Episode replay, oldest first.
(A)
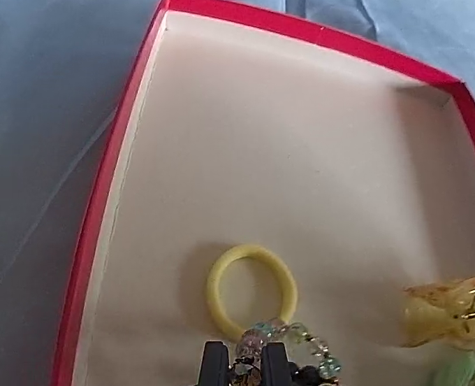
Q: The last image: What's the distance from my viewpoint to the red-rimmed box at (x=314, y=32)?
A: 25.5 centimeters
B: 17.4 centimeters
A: A
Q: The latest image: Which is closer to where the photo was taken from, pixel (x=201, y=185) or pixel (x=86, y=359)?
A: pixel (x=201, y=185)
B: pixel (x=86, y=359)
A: B
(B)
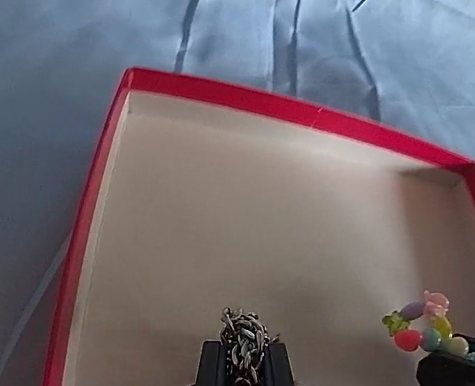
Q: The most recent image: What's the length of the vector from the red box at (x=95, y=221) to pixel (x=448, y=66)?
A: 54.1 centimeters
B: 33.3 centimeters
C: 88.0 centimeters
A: B
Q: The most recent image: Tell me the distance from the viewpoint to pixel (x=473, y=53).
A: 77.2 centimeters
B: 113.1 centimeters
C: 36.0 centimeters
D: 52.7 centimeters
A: C
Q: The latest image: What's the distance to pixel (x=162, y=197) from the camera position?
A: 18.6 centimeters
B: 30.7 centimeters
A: A
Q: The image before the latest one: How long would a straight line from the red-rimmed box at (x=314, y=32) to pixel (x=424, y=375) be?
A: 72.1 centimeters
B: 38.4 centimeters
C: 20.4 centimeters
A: C
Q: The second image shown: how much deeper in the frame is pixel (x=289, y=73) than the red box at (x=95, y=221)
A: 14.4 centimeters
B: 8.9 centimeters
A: A
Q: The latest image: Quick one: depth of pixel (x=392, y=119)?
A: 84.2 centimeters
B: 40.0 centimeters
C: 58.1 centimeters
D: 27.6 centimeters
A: D
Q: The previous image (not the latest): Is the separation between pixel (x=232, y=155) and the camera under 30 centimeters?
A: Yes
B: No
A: A
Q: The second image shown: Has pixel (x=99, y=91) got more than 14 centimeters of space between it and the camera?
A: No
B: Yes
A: B
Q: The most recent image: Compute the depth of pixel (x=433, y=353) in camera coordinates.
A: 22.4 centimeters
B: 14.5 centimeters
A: B
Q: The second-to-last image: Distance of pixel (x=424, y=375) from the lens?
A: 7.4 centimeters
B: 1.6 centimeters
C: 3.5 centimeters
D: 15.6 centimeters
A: D
